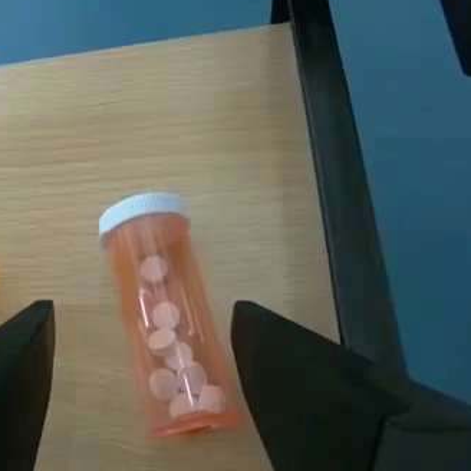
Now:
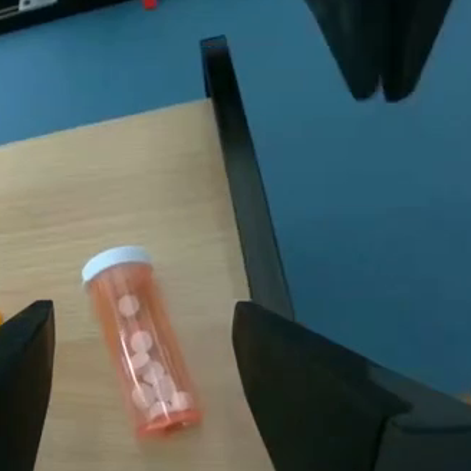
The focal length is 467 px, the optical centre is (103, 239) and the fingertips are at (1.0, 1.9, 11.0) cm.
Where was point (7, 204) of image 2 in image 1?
[18, 133]
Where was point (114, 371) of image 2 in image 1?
[130, 348]
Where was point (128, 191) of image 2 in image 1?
[170, 127]
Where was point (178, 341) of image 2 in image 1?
[214, 318]
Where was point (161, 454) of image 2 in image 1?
[181, 460]
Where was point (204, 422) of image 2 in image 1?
[240, 426]
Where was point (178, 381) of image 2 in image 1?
[210, 370]
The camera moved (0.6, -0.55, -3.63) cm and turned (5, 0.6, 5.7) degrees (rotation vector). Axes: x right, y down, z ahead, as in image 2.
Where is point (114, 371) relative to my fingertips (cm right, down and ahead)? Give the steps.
Match in image 1: (130, 348)
Lens distortion: small
With the camera's turn undone = (130, 348) rotated by (-5, -0.6, -5.7) degrees = (139, 389)
Disparity in x = 139 - 114 = 25 px
Pixels from centre = 139 - 103 = 36 px
Depth = (focal length × move right - pixels from centre × move ahead) / disparity = (467 × 0.6 - 36 × (-3.63)) / 25 = (280.2 - (-130.68)) / 25 = 410.88 / 25 = 16.4 cm
Right of the camera = (x - centre x) × depth / focal length = (114 - 103) × 16.4 / 467 = 0.4 cm
Down from the camera = (y - centre y) × depth / focal length = (371 - 239) × 16.4 / 467 = 4.6 cm
From the fingertips = (right, down, depth) - fingertips = (0.4, 4.6, 16.4) - (1.0, 1.9, 11.0) = (-0.6, 2.7, 5.4) cm
Between the fingers? no
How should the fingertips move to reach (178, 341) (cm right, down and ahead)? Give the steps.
Match in image 1: (214, 318)
Lens distortion: small
With the camera's turn undone = (214, 318) rotated by (-5, -0.6, -5.7) degrees = (220, 349)
Disparity in x = 220 - 178 = 42 px
Pixels from centre = 220 - 103 = 117 px
Depth = (focal length × move right - pixels from centre × move ahead) / disparity = (467 × 0.6 - 117 × (-3.63)) / 42 = (280.2 - (-424.71)) / 42 = 704.91 / 42 = 16.8 cm
Right of the camera = (x - centre x) × depth / focal length = (178 - 103) × 16.8 / 467 = 2.7 cm
Down from the camera = (y - centre y) × depth / focal length = (341 - 239) × 16.8 / 467 = 3.7 cm
From the fingertips = (right, down, depth) - fingertips = (2.7, 3.7, 16.8) - (1.0, 1.9, 11.0) = (1.7, 1.8, 5.8) cm
Between the fingers? no
